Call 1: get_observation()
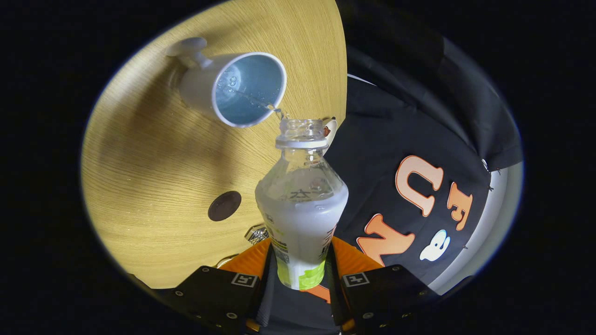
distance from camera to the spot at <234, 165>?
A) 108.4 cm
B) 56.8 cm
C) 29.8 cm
C

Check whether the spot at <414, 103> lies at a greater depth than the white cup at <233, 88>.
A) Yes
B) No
A

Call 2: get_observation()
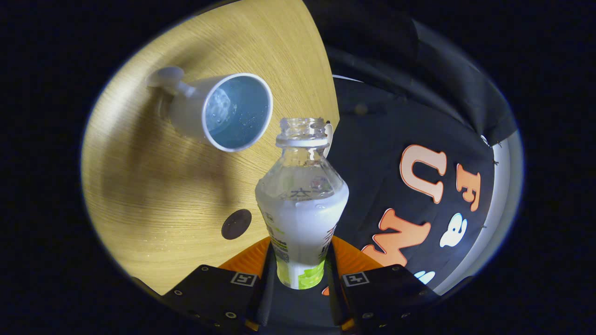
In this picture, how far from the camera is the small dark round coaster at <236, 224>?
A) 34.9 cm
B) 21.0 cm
A

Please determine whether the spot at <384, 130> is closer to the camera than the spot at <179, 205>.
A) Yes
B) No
B

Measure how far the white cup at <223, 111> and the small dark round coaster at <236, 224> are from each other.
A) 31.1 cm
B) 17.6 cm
A

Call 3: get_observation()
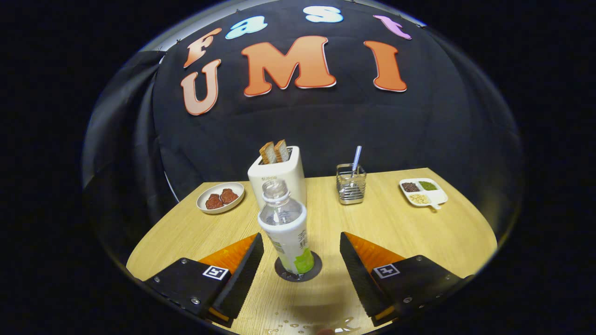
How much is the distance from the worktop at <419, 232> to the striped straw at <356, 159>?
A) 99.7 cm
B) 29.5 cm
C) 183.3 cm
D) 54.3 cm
B

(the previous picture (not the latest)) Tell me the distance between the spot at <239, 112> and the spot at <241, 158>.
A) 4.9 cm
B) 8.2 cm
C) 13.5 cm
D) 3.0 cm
C

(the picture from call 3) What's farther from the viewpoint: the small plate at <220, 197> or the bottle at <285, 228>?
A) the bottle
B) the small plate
B

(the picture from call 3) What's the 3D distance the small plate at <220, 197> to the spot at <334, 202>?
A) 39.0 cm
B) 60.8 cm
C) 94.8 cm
A

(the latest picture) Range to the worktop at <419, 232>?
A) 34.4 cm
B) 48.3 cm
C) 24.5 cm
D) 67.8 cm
C

